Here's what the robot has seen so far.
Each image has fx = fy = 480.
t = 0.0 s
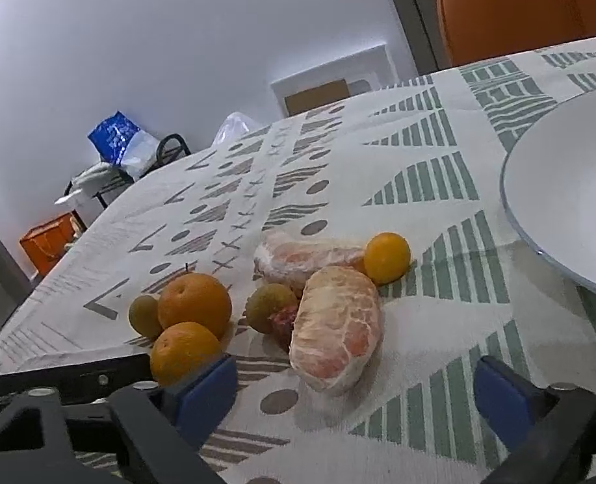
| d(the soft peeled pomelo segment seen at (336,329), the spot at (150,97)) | 1866 mm |
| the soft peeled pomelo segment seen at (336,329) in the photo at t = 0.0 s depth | 195 mm |
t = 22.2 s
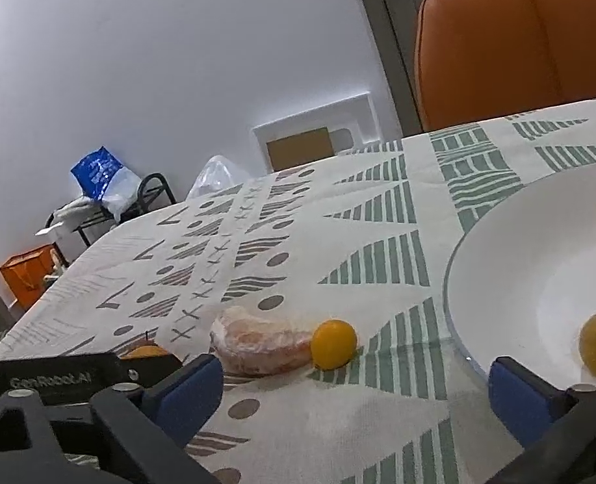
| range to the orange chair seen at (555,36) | 618 mm |
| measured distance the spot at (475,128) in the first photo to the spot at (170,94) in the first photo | 1703 mm |
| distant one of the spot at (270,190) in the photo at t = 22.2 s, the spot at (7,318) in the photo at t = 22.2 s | the spot at (7,318) in the photo at t = 22.2 s |
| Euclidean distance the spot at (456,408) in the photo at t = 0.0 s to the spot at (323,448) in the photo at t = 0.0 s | 52 mm |
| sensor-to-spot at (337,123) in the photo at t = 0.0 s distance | 457 mm |
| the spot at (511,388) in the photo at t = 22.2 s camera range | 103 mm |
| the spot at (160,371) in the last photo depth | 251 mm |
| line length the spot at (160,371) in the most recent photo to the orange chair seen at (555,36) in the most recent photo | 705 mm |
